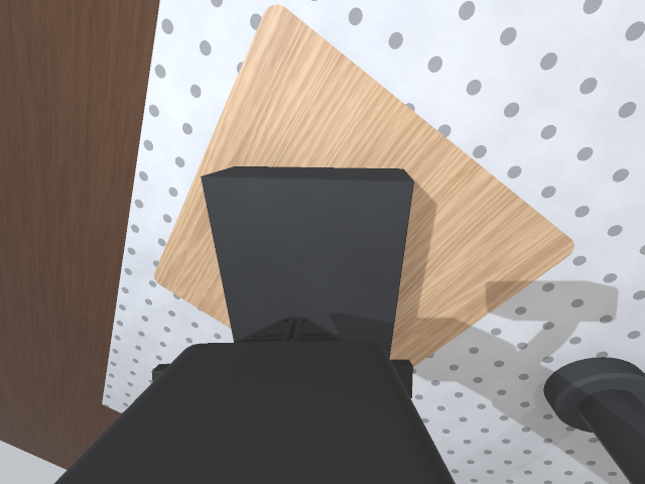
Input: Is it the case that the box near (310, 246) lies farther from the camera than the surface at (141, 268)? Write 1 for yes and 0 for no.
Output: 0
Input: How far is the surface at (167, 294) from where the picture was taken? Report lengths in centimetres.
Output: 31.9
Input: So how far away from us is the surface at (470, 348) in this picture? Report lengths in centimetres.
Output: 27.9
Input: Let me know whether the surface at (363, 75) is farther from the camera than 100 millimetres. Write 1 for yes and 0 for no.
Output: 1
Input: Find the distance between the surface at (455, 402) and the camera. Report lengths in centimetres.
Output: 31.7
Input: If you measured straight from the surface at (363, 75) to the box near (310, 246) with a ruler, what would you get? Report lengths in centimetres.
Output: 13.5
